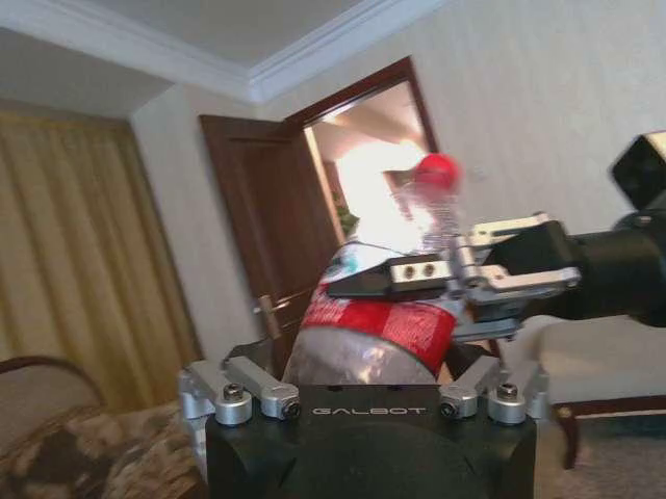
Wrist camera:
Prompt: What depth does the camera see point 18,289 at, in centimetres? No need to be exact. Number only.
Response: 204

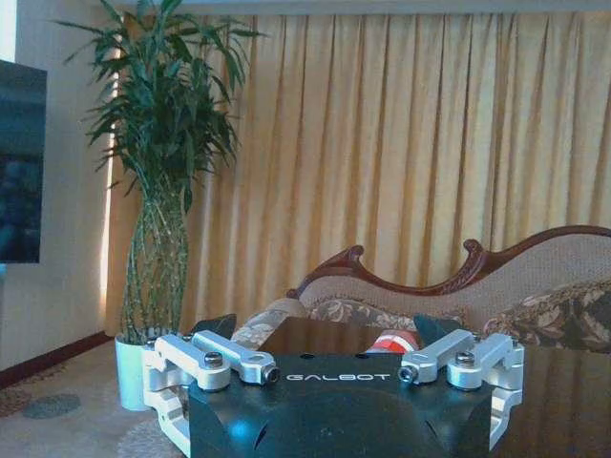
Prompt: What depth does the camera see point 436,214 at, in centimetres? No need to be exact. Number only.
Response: 234

